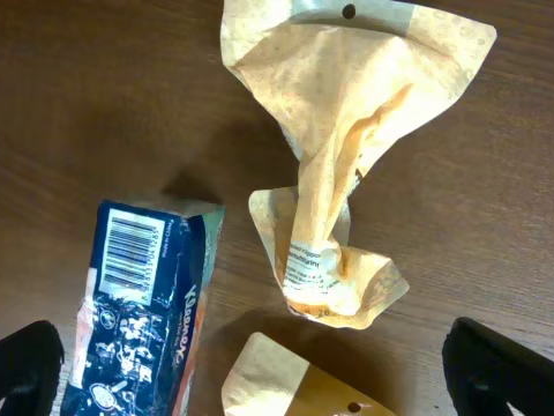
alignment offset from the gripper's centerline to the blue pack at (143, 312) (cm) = 6.2 to the left and 6.2 down
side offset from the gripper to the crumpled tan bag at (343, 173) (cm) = 4.2 to the right
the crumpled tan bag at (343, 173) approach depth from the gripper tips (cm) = 11.3
